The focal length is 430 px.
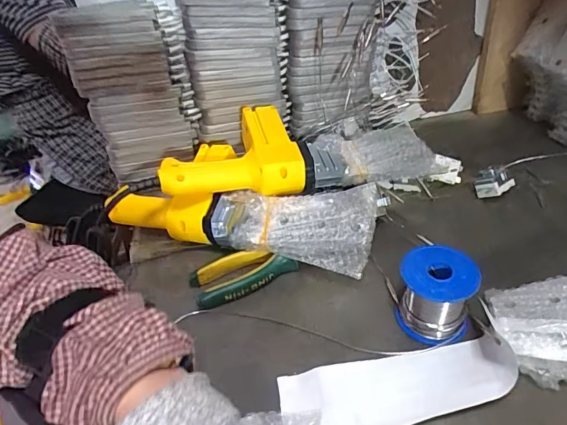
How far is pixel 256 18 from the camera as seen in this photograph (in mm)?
506

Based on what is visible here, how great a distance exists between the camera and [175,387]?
0.748ft

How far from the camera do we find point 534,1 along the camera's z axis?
0.57 meters

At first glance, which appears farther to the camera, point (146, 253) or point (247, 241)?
point (146, 253)

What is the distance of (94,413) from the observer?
0.23 metres

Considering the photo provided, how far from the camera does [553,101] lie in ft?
1.90

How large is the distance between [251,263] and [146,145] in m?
0.23

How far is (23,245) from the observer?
0.30 m

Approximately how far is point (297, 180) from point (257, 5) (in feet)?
0.68

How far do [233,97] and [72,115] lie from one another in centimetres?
63.3

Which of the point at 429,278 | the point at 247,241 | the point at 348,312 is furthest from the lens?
the point at 247,241

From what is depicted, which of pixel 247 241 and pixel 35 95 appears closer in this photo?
pixel 247 241

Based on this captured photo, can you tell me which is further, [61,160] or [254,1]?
[61,160]

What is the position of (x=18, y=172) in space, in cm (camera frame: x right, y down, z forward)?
(-136.3, -20.9, 231.9)

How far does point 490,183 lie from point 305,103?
25.1 centimetres

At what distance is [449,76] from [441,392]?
0.49 m

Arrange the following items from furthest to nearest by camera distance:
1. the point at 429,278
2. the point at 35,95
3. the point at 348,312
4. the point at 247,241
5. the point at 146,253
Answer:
the point at 35,95
the point at 146,253
the point at 247,241
the point at 348,312
the point at 429,278

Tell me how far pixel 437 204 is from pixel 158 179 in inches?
12.74

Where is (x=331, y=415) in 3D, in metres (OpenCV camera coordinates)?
(0.036, 0.151, 0.316)

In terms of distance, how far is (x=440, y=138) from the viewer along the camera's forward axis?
658 millimetres

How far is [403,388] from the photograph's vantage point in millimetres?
332

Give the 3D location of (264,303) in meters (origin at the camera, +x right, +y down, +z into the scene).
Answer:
(-0.018, 0.088, 0.418)

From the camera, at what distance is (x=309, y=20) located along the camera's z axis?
49.2 centimetres
